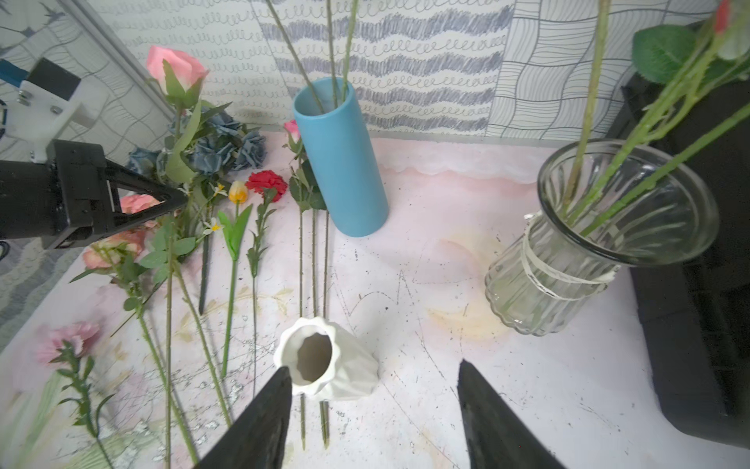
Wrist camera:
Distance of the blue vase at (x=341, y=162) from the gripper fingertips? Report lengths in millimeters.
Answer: roughly 253 millimeters
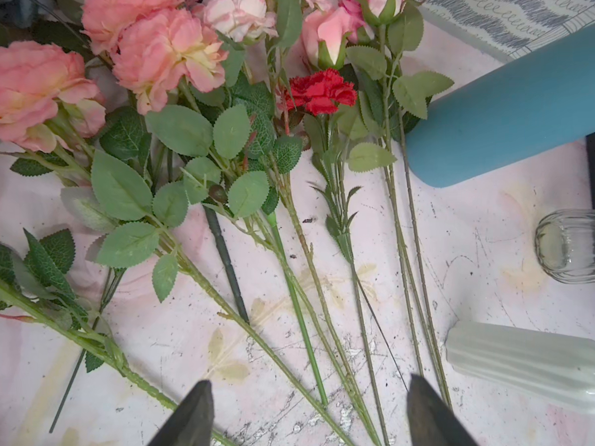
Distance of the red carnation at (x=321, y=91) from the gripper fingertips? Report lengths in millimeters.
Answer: roughly 262 millimeters
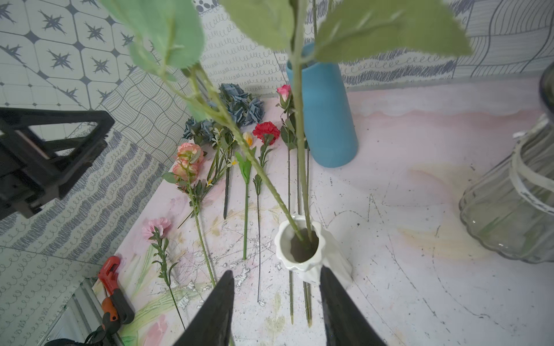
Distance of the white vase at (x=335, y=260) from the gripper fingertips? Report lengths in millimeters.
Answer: roughly 136 millimeters
